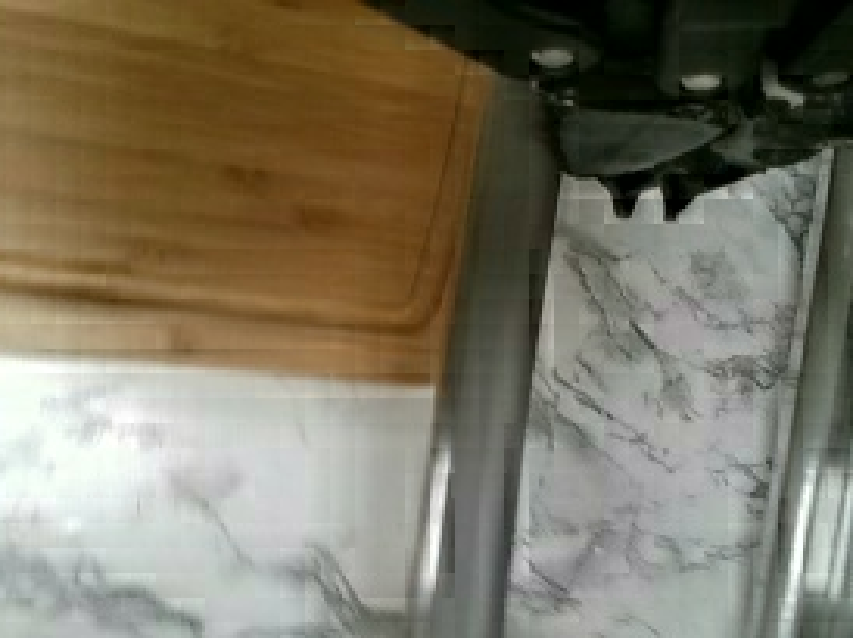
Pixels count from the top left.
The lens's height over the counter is 0.278 metres.
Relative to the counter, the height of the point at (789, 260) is 0.000 metres.
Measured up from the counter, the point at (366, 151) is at 0.020 metres.
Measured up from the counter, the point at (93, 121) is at 0.021 metres.
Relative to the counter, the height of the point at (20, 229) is 0.021 metres.
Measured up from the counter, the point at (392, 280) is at 0.020 metres.
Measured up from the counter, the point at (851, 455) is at 0.035 metres.
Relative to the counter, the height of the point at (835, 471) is 0.031 metres.
